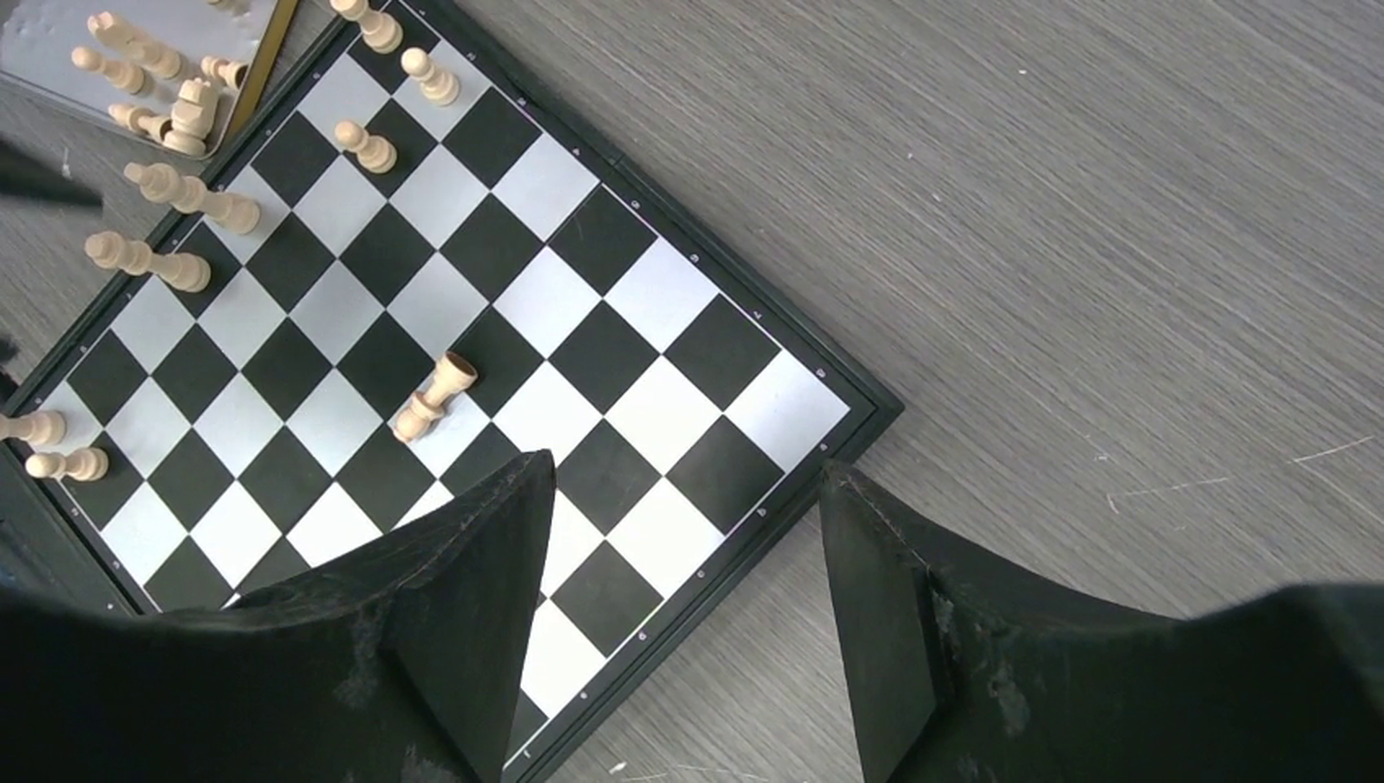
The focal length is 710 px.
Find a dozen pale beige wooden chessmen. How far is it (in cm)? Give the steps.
Location: (454, 374)
Edge pixels: (395, 436), (466, 361)
Size in pixels = sqrt((466 - 395)^2 + (436 - 361)^2) = 103 px
True size: about 4.4 cm
Depth = focal length * true size / size in pixels = 710 * 4.4 / 103 = 30.3 cm
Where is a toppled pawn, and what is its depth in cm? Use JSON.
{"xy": [377, 154], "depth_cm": 31.4}
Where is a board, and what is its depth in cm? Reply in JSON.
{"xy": [506, 253], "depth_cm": 30.9}
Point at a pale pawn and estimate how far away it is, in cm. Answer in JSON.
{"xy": [439, 82], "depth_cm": 31.1}
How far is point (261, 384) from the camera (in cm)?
32.5
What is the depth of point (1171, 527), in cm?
27.6
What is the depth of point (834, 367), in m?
0.281
